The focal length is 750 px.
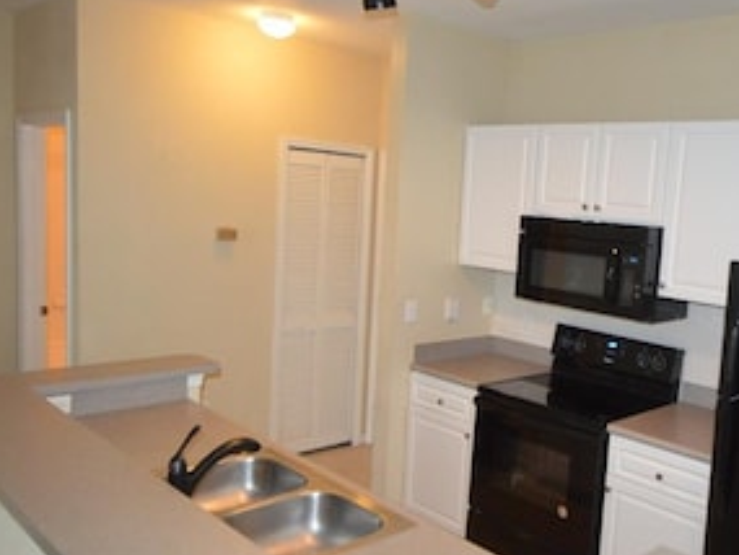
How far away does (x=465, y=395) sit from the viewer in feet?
11.7

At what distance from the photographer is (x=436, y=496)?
3716mm

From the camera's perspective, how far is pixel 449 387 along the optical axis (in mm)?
3656

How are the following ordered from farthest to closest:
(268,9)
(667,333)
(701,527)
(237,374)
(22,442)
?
(237,374) > (268,9) > (667,333) > (701,527) > (22,442)

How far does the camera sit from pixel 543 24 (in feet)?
11.9

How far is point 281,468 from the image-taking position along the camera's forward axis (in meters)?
2.34

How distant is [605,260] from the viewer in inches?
124

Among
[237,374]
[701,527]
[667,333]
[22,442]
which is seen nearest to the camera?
[22,442]

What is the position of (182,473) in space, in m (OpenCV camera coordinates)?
(-0.48, 0.54, 2.17)

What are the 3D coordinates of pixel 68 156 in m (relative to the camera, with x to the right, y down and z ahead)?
(-1.40, -0.57, 4.08)

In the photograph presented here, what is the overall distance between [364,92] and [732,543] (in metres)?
3.61

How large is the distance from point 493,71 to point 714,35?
48.6 inches

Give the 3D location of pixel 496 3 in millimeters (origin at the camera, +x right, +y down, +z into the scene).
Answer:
(579, -1196, 3332)

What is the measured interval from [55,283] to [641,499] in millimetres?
4073

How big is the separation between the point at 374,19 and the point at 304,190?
49.5 inches

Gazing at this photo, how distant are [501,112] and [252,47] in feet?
4.70

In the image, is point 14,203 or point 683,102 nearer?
point 683,102

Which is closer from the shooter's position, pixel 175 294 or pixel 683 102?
pixel 683 102

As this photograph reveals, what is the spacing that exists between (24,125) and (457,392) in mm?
2983

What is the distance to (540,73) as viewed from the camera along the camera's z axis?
396 centimetres

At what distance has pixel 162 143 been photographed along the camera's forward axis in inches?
167

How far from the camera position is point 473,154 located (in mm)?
3895

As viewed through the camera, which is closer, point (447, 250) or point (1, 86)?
point (447, 250)
